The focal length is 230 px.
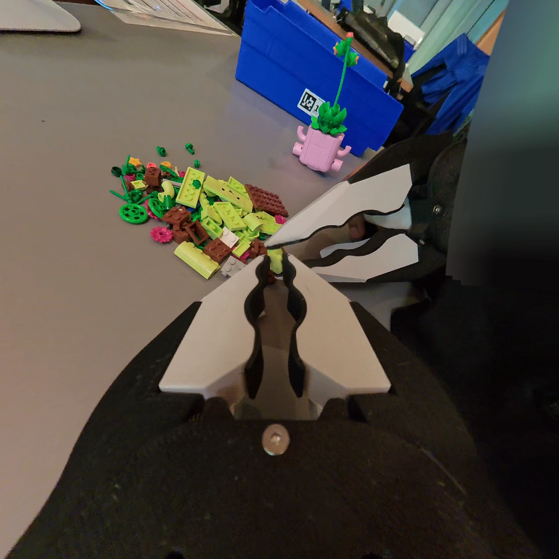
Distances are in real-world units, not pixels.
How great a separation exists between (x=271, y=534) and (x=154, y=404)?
0.04m

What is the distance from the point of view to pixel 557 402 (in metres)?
0.14

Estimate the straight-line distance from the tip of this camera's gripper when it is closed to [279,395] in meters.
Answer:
0.09

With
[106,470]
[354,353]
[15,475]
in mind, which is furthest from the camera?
[15,475]

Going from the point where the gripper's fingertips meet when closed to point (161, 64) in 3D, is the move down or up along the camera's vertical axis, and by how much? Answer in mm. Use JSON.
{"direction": "up", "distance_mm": 276}

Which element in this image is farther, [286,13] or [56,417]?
[286,13]

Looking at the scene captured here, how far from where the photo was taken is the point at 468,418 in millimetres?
166

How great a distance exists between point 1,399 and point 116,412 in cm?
9.7

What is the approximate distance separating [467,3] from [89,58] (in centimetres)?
616.7

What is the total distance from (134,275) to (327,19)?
67.95 inches

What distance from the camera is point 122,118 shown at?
9.05 inches

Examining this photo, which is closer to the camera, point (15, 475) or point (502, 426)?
point (15, 475)

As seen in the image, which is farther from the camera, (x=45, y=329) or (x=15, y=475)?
(x=45, y=329)

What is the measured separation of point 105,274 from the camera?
15.0 centimetres

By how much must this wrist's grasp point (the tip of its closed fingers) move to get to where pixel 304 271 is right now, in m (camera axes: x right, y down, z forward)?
(0.012, 0.010, -0.037)

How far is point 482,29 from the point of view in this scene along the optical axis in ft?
11.52

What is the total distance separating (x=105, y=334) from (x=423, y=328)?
247 millimetres

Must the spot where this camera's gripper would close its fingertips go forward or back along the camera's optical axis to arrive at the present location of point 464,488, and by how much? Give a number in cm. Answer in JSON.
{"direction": "back", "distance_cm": 10.6}

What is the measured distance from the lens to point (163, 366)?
6.9 centimetres

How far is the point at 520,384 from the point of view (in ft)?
0.52

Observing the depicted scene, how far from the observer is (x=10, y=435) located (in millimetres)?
100

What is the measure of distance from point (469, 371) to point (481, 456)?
5.9 cm

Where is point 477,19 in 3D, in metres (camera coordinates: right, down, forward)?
(3.069, -4.028, 3.627)

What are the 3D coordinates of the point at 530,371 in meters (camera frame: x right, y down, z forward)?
(0.168, 0.062, 0.157)

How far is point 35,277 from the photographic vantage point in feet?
0.44

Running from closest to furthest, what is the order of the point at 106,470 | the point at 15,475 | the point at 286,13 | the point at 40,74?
the point at 106,470 → the point at 15,475 → the point at 40,74 → the point at 286,13

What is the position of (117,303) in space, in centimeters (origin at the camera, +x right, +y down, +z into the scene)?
(-10.0, 1.5, 14.4)
